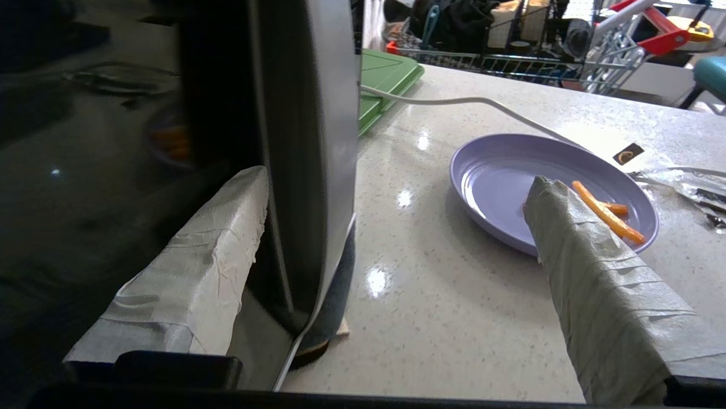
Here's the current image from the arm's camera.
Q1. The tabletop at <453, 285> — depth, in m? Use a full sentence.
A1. As far as I can tell, the tabletop at <453, 285> is 0.300m from the camera.

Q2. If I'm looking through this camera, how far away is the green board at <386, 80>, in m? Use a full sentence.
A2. The green board at <386, 80> lies at roughly 0.523m from the camera.

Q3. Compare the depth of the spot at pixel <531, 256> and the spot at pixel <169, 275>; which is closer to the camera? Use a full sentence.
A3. Measured from the camera, the closer of the spot at pixel <531, 256> and the spot at pixel <169, 275> is the spot at pixel <169, 275>.

